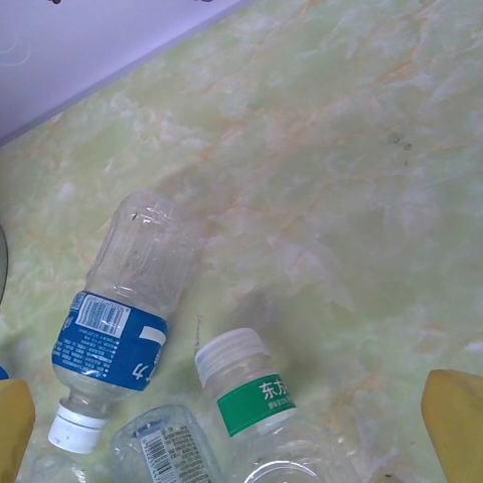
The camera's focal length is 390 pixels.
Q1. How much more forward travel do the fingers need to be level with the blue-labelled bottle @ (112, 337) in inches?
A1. 4.4in

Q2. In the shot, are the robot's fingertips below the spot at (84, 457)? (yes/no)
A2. no

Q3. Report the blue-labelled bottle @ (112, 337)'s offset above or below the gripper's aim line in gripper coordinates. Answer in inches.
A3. down 2.9in

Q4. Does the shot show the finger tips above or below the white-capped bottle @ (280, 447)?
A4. above

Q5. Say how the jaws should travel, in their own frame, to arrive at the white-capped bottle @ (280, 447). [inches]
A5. right 1.0in, then down 3.4in, then forward 2.0in

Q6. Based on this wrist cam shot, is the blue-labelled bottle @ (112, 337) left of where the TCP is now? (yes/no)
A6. yes

